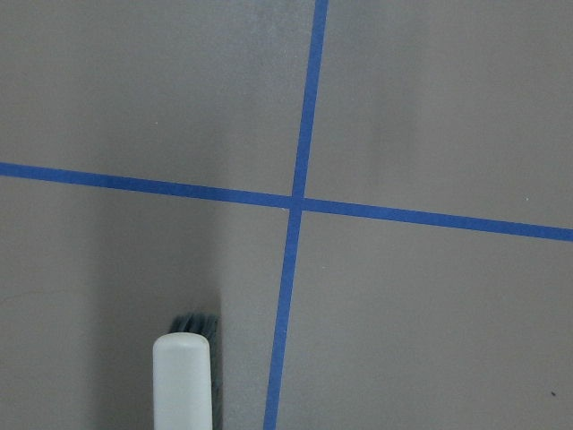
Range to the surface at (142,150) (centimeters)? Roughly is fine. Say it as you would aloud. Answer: Thirty-three centimetres
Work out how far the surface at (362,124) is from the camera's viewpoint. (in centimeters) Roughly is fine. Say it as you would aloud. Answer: Thirty-three centimetres
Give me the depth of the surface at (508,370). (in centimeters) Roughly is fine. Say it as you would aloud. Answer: Thirty-four centimetres
